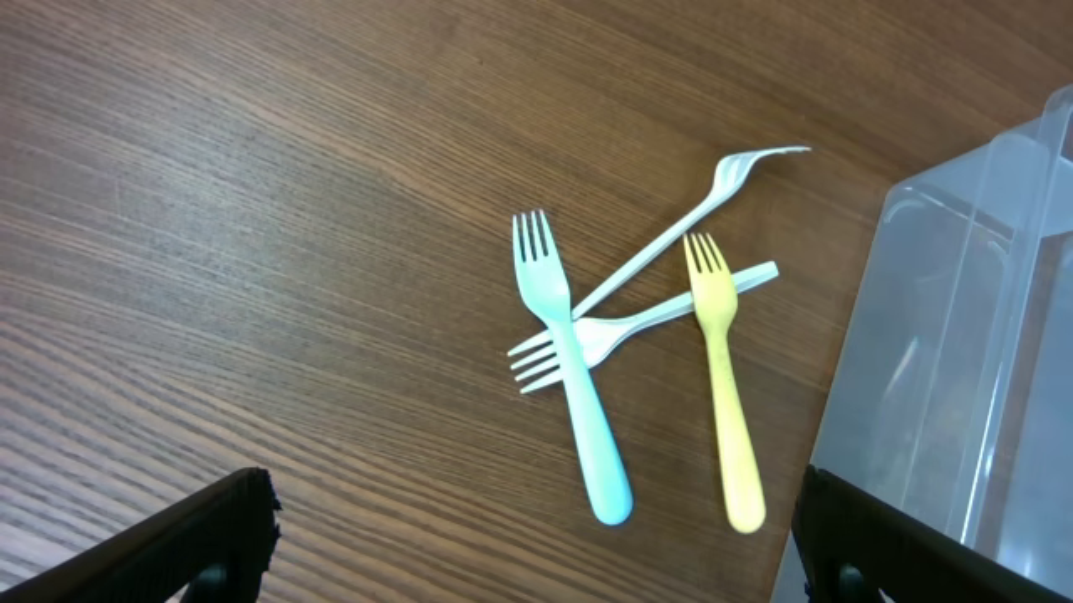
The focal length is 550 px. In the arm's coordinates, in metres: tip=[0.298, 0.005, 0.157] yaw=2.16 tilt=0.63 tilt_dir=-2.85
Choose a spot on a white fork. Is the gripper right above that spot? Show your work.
White fork: pixel (601, 332)
Going straight down, the gripper lands at: (460, 421)
Offset right in the picture ≈ 0.068 m
Offset up in the picture ≈ 0.045 m
Picture right, in the arm's axes = (cos(yaw), sin(yaw)) = (cos(2.16), sin(2.16)) = (-0.556, 0.831)
Picture up, in the arm's axes = (-sin(yaw), cos(yaw)) = (-0.831, -0.556)
Move = offset right * picture right + offset up * picture up = 0.068 * (-0.556, 0.831) + 0.045 * (-0.831, -0.556) = (-0.075, 0.031) m
New position = tip + move = (0.298, 0.005) + (-0.075, 0.031) = (0.223, 0.036) m
Length of the move = sqrt((-0.075)^2 + 0.031^2) = 0.081 m
Lined up (within 0.02 m)? 0.081 >= 0.02, so no
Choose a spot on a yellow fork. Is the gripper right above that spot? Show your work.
Yellow fork: pixel (710, 273)
Going straight down, the gripper lands at: (460, 421)
Offset right in the picture ≈ 0.130 m
Offset up in the picture ≈ 0.077 m
Picture right, in the arm's axes = (cos(yaw), sin(yaw)) = (cos(2.16), sin(2.16)) = (-0.556, 0.831)
Picture up, in the arm's axes = (-sin(yaw), cos(yaw)) = (-0.831, -0.556)
Move = offset right * picture right + offset up * picture up = 0.130 * (-0.556, 0.831) + 0.077 * (-0.831, -0.556) = (-0.136, 0.065) m
New position = tip + move = (0.298, 0.005) + (-0.136, 0.065) = (0.162, 0.070) m
Length of the move = sqrt((-0.136)^2 + 0.065^2) = 0.151 m
Lined up (within 0.02 m)? 0.151 >= 0.02, so no
